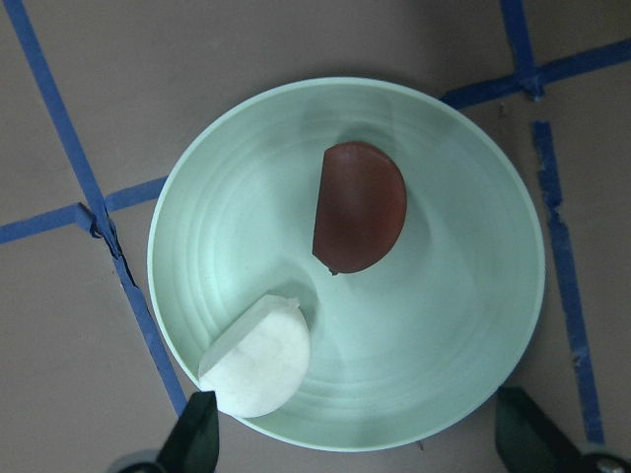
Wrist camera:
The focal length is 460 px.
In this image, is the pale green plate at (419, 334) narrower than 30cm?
yes
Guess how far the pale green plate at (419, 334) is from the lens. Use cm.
26
